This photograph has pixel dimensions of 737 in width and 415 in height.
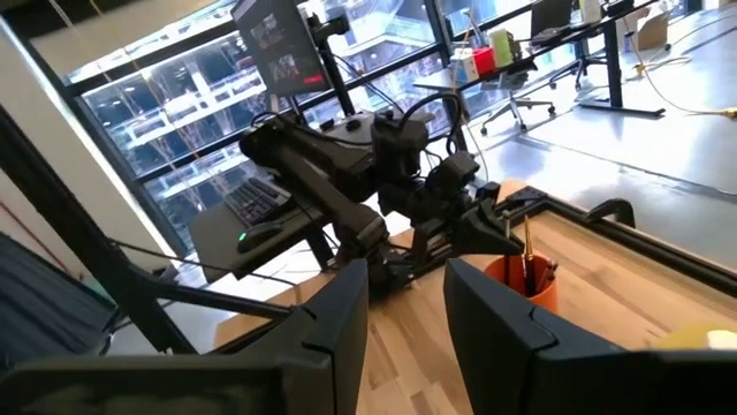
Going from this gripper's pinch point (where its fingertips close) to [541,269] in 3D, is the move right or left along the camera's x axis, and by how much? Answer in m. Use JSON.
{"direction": "right", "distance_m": 0.192}

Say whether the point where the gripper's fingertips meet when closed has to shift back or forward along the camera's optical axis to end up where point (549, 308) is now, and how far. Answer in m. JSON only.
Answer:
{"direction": "forward", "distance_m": 0.310}

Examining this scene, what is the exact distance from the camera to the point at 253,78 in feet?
10.963

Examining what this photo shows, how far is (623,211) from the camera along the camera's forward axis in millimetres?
633

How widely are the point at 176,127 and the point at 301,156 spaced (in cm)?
315.5

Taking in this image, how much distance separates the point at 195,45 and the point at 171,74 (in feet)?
1.054

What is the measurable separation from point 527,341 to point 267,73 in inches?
55.41

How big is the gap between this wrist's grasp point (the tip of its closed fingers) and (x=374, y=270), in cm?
58.8

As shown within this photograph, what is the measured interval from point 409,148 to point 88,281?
3688 mm

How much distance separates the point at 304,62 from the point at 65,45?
9.528 ft

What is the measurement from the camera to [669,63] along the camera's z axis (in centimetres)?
347.1

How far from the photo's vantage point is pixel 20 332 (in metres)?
2.190

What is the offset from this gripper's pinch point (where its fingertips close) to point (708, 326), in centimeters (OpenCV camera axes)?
(32.8, 10.4, 26.8)

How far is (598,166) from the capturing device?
2.440 m

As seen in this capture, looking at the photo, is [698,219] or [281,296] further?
[698,219]

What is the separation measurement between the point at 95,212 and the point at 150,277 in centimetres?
320.9

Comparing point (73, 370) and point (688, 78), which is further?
point (688, 78)

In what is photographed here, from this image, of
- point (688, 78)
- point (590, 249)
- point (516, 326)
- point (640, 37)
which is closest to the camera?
point (516, 326)

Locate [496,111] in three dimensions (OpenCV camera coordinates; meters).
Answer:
(1.172, -0.926, 3.617)

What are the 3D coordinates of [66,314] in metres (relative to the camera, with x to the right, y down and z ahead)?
(-2.176, 0.753, 2.591)

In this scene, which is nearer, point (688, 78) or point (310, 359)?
point (310, 359)

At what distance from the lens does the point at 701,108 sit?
2.552 m

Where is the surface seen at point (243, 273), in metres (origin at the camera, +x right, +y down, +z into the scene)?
(-0.325, 0.164, 0.912)

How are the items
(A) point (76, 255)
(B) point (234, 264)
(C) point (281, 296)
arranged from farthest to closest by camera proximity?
(B) point (234, 264)
(C) point (281, 296)
(A) point (76, 255)

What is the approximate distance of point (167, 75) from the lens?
315.3 centimetres

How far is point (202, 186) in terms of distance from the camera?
11.438 feet

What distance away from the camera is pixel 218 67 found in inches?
127.59
